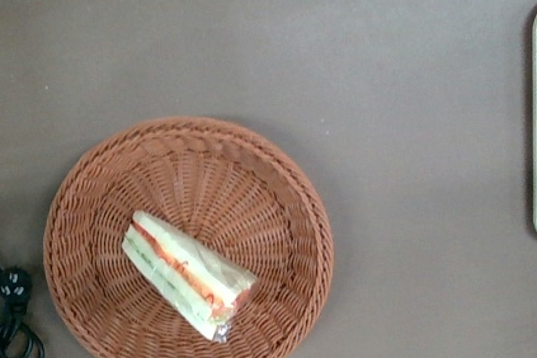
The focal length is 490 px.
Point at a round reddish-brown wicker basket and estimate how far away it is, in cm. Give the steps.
Location: (210, 177)
Edges: (45, 253), (331, 253)
Span in pixels = 331 - 45 = 286 px
Physical span ~ 29.2 cm
Distance from the camera = focal length * physical span / span in pixels = 490 * 29.2 / 286 = 50.0 cm
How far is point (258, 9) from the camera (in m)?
0.486
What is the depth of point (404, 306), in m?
0.584
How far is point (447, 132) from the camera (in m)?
0.525
